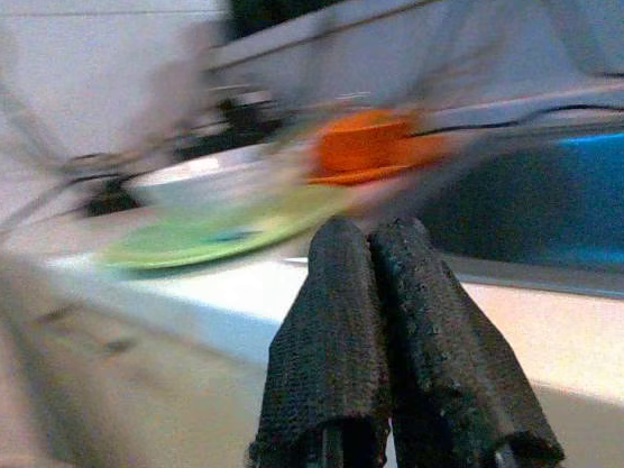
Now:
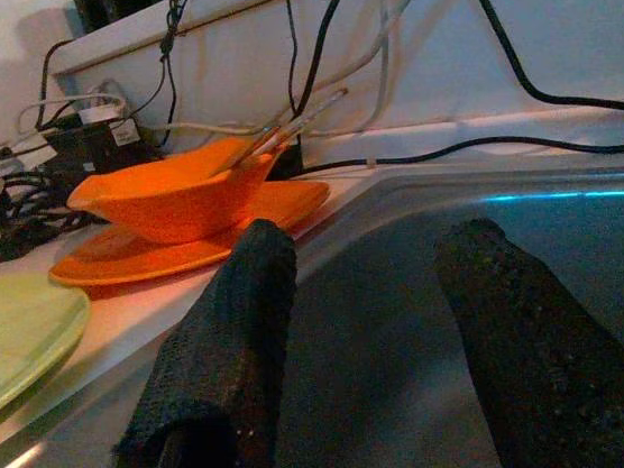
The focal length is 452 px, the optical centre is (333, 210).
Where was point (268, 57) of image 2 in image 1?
[395, 53]
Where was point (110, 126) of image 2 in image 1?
[263, 105]
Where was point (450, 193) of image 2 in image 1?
[536, 137]
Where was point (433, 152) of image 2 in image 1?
[518, 117]
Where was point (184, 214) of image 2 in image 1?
[369, 145]
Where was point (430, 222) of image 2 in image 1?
[523, 154]
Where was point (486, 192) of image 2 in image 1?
[561, 135]
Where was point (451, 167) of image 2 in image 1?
[533, 125]
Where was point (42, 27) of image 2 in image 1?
[200, 34]
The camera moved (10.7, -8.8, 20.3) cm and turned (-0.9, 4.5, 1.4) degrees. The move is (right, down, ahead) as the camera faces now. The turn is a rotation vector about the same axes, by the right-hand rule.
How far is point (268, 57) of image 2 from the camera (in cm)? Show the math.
Match in image 1: (395, 53)
Lens distortion: small
Without the rotation = (395, 53) rotated by (0.9, -4.5, -1.4) degrees = (355, 45)
Parallax in x = 355 - 268 = 87 px
Pixels from centre = 355 - 333 = 22 px
Depth = (focal length · move right - pixels from centre · move ahead) / parallax = (452 · 10.7 - 22 · 20.3) / 87 = (4836.4 - 446.6) / 87 = 4389.8 / 87 = 50.5 cm
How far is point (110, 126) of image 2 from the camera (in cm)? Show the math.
Match in image 1: (263, 105)
Lens distortion: small
Without the rotation = (263, 105) rotated by (0.9, -4.5, -1.4) degrees = (223, 98)
Parallax in x = 223 - 110 = 113 px
Pixels from centre = 223 - 333 = -110 px
Depth = (focal length · move right - pixels from centre · move ahead) / parallax = (452 · 10.7 - (-110) · 20.3) / 113 = (4836.4 - (-2233)) / 113 = 7069.4 / 113 = 62.6 cm
